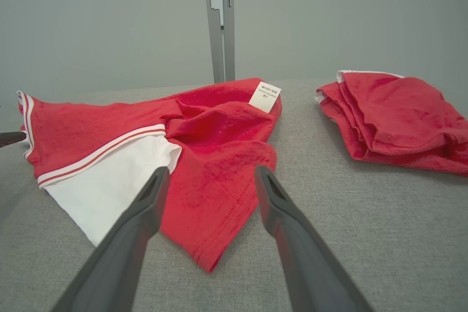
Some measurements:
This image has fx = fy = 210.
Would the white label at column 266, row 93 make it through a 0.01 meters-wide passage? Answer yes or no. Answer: no
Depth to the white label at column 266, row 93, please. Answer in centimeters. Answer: 24.0 centimeters
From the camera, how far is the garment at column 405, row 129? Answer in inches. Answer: 8.9 inches
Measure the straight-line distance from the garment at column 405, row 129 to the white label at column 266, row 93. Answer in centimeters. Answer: 15.7 centimeters
